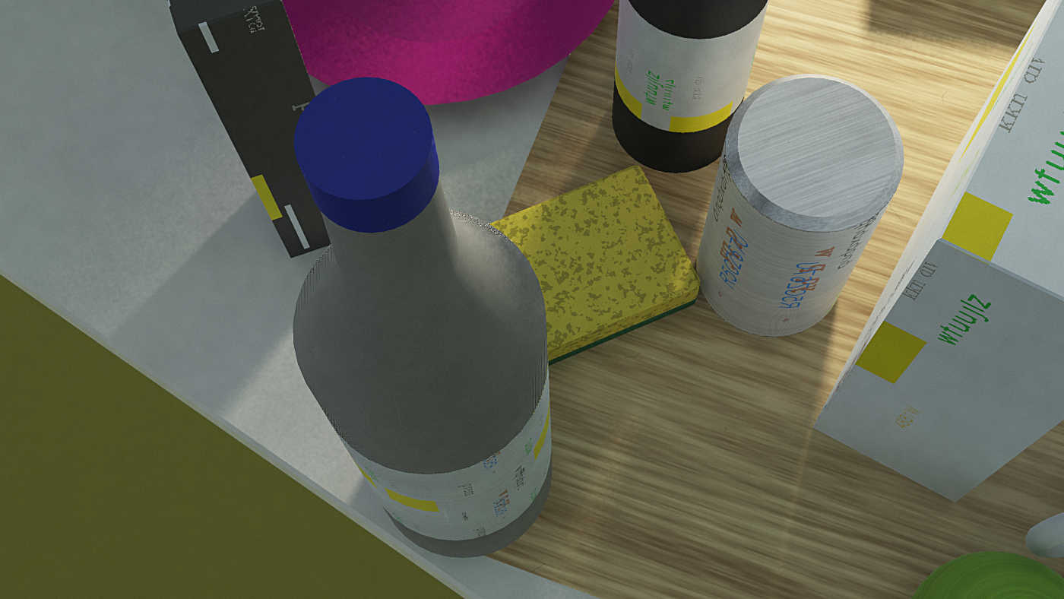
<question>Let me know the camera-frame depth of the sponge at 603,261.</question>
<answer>56.6 cm.</answer>
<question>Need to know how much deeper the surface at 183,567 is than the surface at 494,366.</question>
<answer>109.3 cm.</answer>
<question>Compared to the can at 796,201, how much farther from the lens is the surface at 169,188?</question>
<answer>14.5 cm.</answer>
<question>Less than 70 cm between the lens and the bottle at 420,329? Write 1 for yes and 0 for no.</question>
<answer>1</answer>
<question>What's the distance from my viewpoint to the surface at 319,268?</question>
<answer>36.3 cm.</answer>
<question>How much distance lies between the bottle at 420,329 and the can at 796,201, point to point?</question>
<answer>18.5 cm.</answer>
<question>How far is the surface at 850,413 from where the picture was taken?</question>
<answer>52.4 cm.</answer>
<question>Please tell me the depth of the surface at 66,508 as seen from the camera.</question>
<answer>148.3 cm.</answer>
